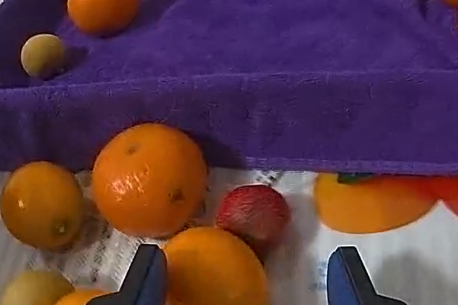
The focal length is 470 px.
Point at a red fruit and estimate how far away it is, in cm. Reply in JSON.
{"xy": [253, 217], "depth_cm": 14.3}
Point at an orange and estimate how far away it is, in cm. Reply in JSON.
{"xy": [217, 284], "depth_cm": 12.3}
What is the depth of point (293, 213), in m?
0.162
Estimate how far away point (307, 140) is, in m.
0.162
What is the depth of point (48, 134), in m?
0.188
